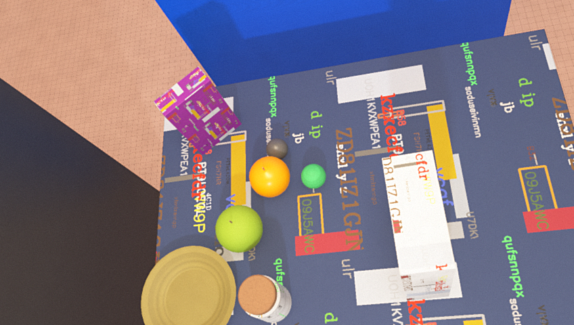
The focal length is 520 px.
Input: What is the distance between the camera and the spot at (296, 221)? (in mm)
Output: It's 890mm away.
Input: Tell me if the box at (419, 225) is beyond 330mm from the camera.
Output: yes
Input: Depth reading at the plate at (189, 289)? (in mm)
Output: It's roughly 886mm from the lens.
Input: which is nearer, the ball at (313, 176) or the spot at (156, 148)
Output: The ball at (313, 176) is nearer the lens.
Input: Depth estimate for the spot at (269, 143), please. (in mm)
Output: I'd say 918mm.
Input: What distance is there between the box at (419, 225) and the plate at (189, 289)? (in mm)
Output: They're about 446mm apart.
Input: How far away from the viewer does the spot at (216, 256) sit? (in mm)
Output: It's roughly 878mm from the lens.
Input: When you look at this picture and think about how far things are from the camera, which would you say is nearer, the spot at (378, 28) or the spot at (202, 120)?
Output: The spot at (202, 120), by the look of it.
